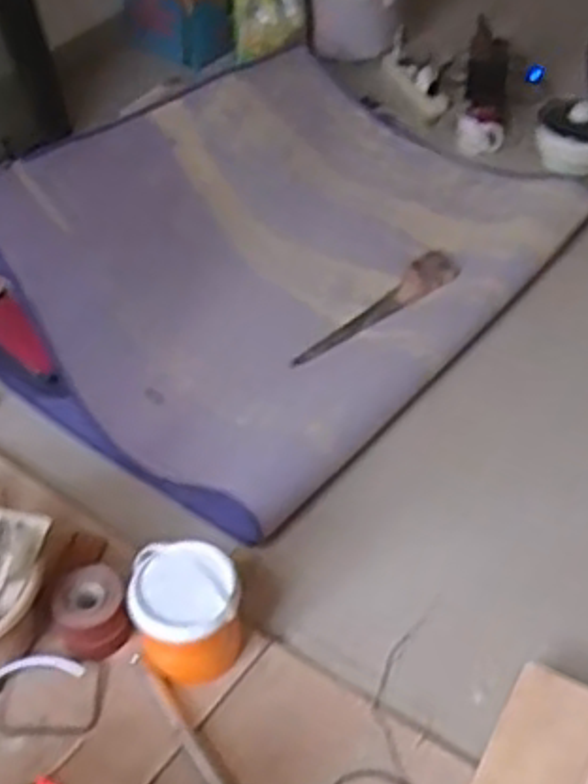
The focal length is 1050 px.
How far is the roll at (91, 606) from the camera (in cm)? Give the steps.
Edge pixels: (92, 564), (92, 661)
Real span ≈ 15.0 cm
Span in pixels = 661 − 564 = 97 px
Distance = focal length × real span / span in pixels = 1050 × 15.0 / 97 = 162.4 cm
